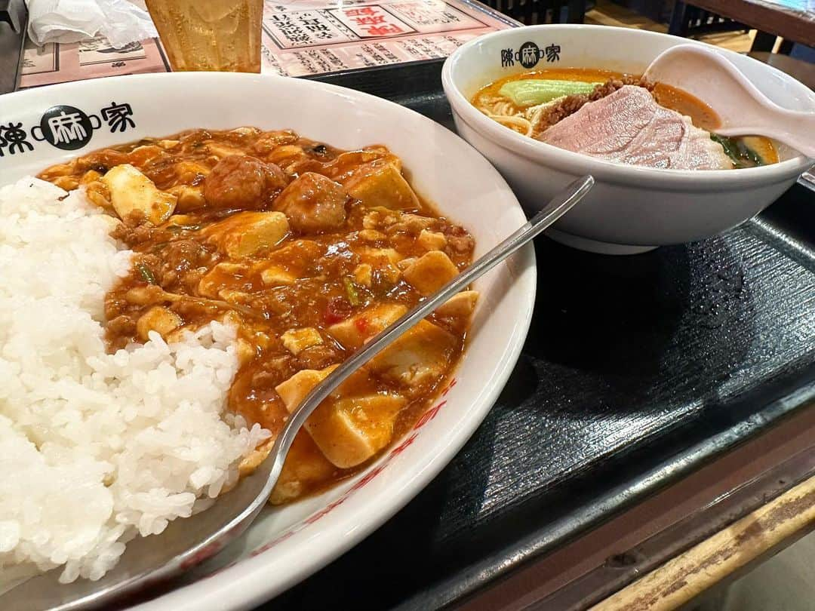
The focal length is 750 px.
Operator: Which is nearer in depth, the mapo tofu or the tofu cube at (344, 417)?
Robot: The tofu cube
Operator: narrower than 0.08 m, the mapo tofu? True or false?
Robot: False
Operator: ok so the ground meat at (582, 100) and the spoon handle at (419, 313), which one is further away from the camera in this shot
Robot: The ground meat
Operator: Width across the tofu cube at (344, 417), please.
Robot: 0.028 m
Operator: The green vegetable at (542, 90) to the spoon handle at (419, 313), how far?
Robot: 0.179 m
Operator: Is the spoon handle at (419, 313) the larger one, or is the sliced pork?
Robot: The spoon handle
